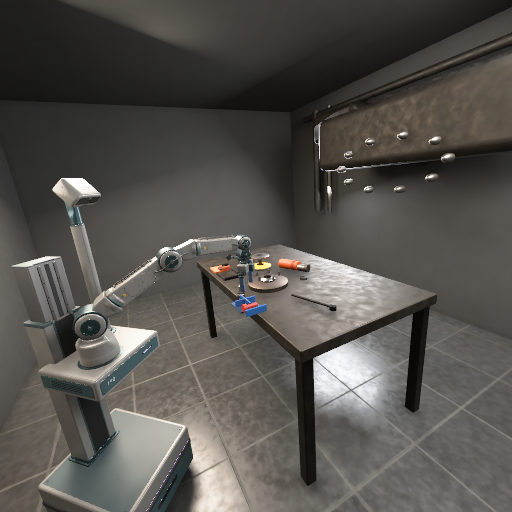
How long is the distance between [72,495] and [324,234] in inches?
144.64

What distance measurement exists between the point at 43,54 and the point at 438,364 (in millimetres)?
3710

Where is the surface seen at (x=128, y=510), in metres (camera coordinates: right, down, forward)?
(-0.494, 0.987, 1.021)

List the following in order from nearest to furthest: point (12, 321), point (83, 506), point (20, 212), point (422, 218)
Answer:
point (83, 506) < point (12, 321) < point (422, 218) < point (20, 212)

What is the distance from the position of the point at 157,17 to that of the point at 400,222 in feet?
8.990

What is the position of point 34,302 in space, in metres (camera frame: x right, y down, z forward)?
(-0.853, 0.179, 1.013)

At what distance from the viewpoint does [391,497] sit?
1201mm

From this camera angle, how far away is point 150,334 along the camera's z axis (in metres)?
1.218

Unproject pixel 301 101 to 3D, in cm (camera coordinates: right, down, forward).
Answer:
(62.9, -213.4, 363.6)

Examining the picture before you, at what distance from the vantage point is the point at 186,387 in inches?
77.55

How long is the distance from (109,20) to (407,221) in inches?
116.80

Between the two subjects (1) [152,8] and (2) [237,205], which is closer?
(1) [152,8]

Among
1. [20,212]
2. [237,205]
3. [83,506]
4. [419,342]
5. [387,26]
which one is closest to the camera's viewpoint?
[83,506]

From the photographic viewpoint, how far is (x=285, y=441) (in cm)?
150.0

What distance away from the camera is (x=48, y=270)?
3.400 ft

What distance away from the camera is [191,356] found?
7.633 ft

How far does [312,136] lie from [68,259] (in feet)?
11.954

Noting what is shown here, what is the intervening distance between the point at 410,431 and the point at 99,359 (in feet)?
5.475

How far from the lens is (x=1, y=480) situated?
1.420m

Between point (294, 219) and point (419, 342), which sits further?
point (294, 219)

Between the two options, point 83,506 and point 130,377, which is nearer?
point 83,506

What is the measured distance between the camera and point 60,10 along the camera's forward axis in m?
1.483

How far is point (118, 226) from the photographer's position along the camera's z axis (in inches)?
134.07
